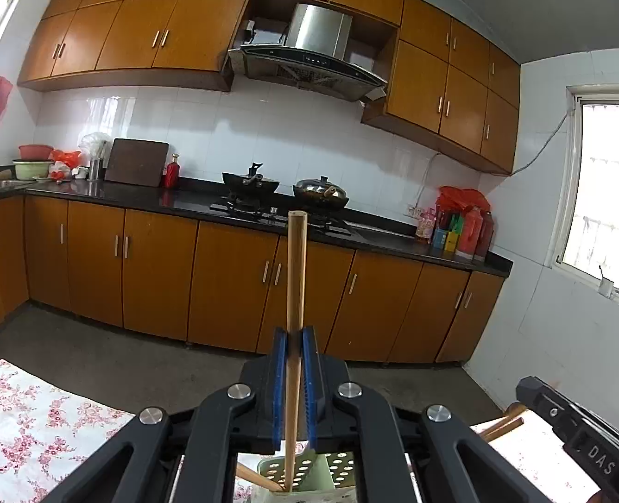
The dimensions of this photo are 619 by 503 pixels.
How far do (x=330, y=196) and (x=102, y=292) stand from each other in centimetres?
131.8

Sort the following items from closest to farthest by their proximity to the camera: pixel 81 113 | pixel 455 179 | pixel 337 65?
pixel 337 65 < pixel 81 113 < pixel 455 179

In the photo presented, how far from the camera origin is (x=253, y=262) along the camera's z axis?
51.40 inches

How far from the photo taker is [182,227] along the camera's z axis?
3.940 ft

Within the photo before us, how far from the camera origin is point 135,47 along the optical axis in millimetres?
1057

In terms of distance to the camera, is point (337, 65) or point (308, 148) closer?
point (337, 65)

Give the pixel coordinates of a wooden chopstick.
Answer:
(296, 273)

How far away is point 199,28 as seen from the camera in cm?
110.2

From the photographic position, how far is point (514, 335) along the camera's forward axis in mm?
1437

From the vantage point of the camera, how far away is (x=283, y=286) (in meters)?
1.364

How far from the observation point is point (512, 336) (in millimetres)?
1455

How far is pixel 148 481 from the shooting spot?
40 mm

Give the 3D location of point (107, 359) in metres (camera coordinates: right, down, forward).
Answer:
(-0.996, 0.526, 1.079)

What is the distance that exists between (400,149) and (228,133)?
1157 millimetres

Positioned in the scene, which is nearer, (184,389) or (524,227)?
(184,389)

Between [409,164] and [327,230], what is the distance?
93.4 cm

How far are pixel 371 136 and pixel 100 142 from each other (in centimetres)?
182.7

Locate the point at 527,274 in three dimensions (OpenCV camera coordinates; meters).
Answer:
(1.407, 0.129, 1.443)

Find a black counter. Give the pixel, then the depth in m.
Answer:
[185, 204], 1.306 m
